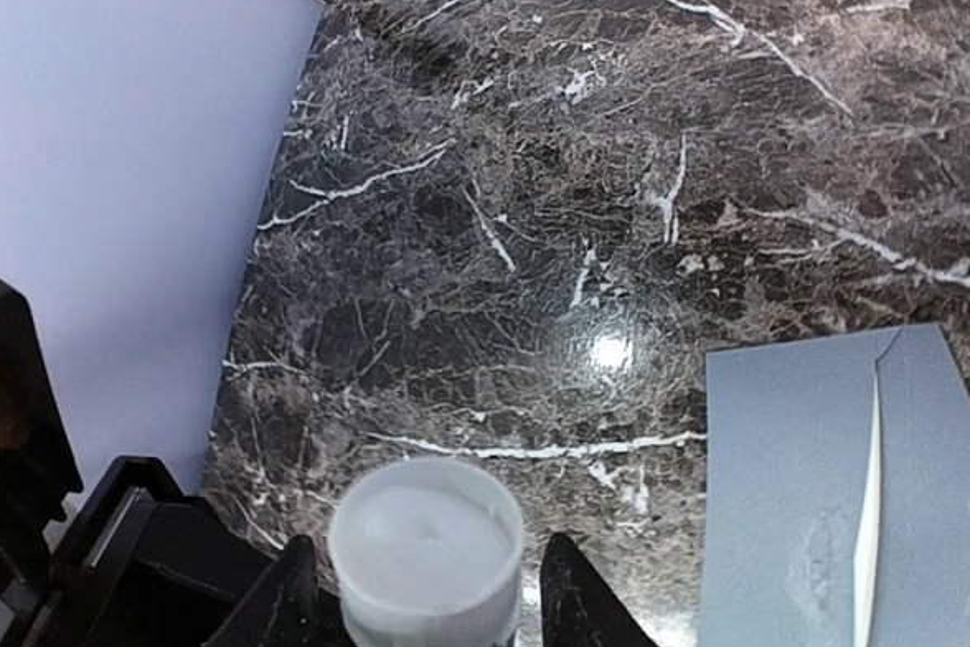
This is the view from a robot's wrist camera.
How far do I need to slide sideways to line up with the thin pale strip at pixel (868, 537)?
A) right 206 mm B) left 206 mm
A)
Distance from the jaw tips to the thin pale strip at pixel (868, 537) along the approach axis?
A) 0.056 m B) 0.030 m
A)
